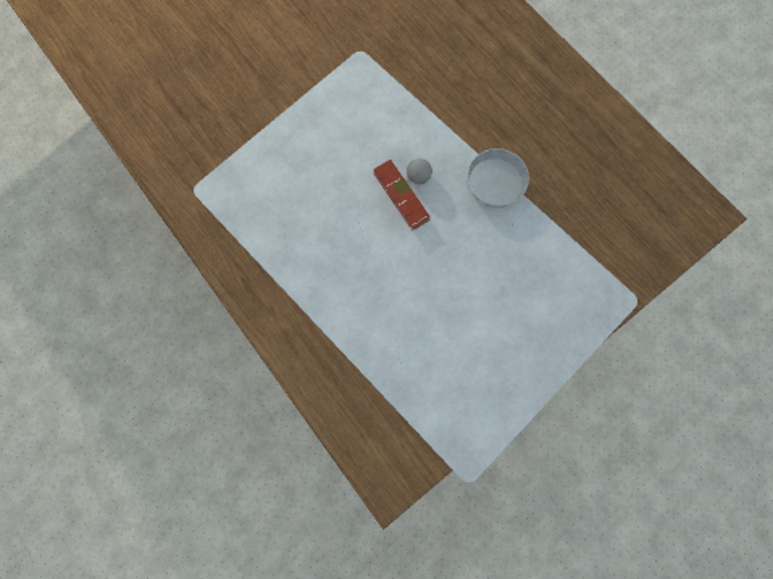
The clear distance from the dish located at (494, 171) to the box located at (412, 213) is 8.0 centimetres.
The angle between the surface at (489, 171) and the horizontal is 0°.
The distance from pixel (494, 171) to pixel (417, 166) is 13.8 centimetres.
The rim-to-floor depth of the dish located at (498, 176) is 2.4 centimetres.
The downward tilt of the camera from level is 78°.
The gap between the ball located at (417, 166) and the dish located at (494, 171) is 5.7 centimetres.
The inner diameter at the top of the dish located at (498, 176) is 9.8 centimetres.
